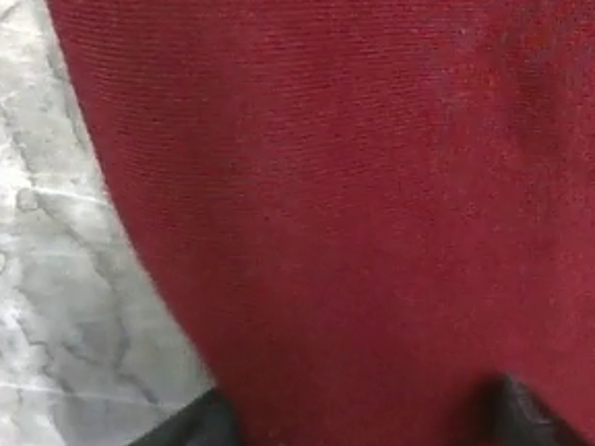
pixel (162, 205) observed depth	128 millimeters
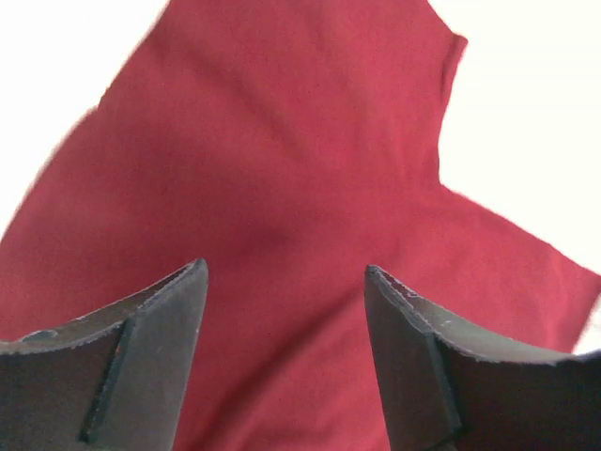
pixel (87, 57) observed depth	161 millimeters
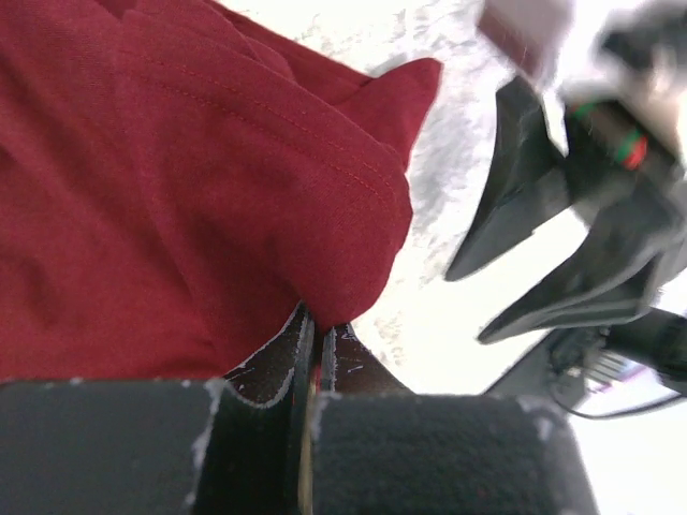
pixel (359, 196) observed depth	147 millimeters
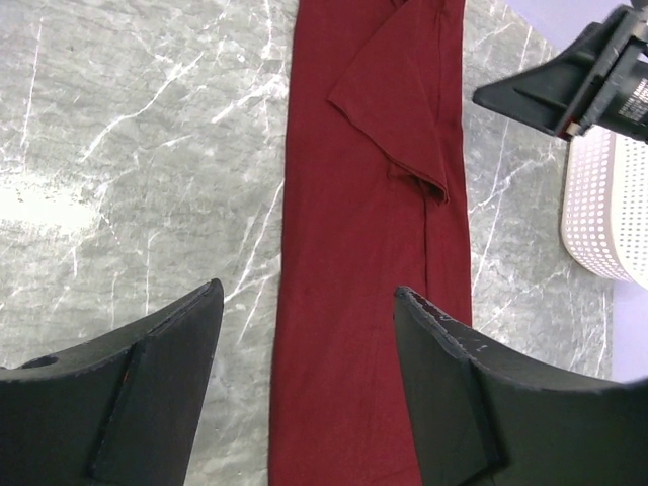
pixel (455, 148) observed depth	487 millimeters
